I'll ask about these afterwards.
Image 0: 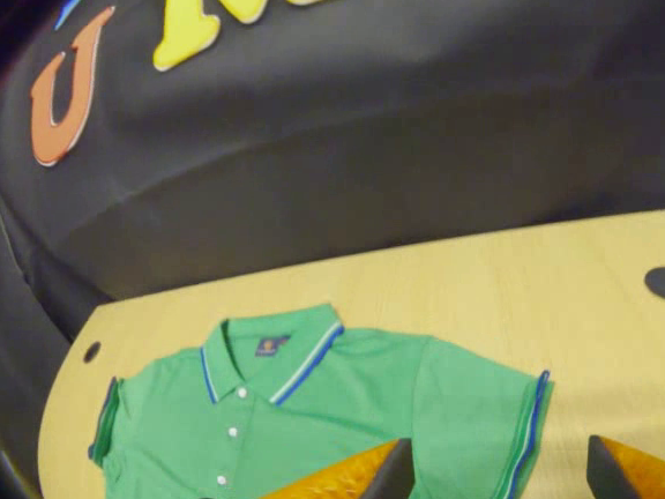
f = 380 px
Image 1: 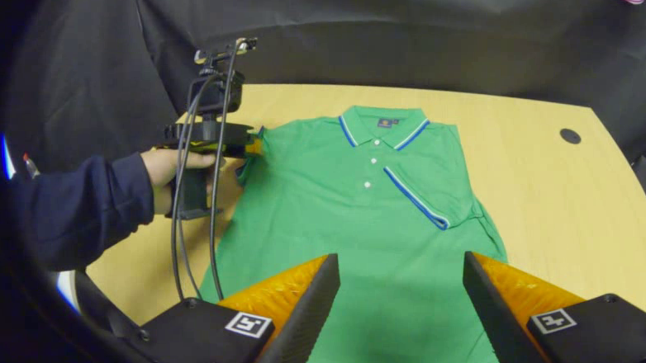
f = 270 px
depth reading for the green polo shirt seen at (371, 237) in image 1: 34 cm
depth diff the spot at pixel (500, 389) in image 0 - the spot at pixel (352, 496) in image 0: 14 cm
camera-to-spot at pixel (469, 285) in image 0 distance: 35 cm
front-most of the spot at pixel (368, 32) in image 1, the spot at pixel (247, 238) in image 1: The spot at pixel (247, 238) in image 1
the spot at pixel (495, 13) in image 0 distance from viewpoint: 27 cm
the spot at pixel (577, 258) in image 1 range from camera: 23 cm
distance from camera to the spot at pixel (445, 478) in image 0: 19 cm
